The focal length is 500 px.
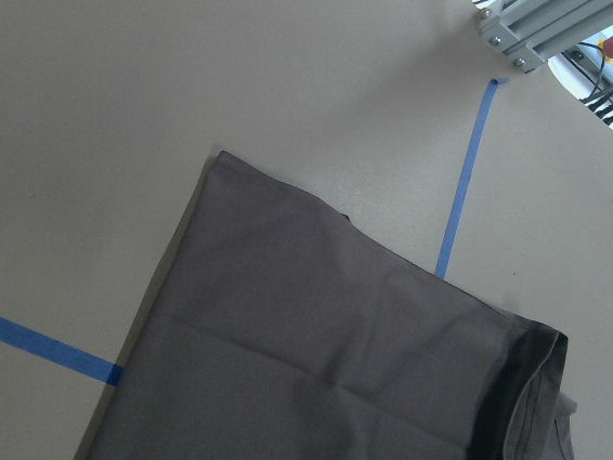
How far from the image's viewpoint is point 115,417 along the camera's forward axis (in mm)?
258

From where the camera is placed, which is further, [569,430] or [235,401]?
[569,430]

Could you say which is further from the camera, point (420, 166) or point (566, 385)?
point (566, 385)

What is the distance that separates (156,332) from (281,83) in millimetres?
186

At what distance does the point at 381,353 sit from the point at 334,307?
0.157 ft

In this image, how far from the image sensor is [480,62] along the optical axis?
1.485 ft

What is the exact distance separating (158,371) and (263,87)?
0.637 feet

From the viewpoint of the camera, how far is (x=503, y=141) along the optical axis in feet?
1.47

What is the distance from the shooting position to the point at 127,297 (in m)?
0.27

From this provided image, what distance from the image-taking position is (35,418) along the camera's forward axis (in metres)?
0.24

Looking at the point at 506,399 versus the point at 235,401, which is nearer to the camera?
the point at 235,401

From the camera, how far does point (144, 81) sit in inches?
11.85

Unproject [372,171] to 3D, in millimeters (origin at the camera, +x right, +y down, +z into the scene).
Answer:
(48, -43, 372)

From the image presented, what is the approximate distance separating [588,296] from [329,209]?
280 millimetres

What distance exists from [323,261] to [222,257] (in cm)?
7.1

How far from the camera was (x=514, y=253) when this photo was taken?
430 millimetres

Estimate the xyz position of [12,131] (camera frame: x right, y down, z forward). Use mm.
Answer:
(-155, -52, 261)

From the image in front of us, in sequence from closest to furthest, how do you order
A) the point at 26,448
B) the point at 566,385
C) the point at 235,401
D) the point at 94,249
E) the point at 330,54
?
the point at 26,448 < the point at 94,249 < the point at 235,401 < the point at 330,54 < the point at 566,385

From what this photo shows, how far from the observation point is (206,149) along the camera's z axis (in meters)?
0.31

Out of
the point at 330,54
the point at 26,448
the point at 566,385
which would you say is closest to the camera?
the point at 26,448

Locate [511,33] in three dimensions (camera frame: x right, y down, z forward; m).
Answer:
(0.178, -0.171, 0.439)

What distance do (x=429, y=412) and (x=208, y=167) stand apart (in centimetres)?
22.8

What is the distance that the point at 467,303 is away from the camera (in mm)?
394
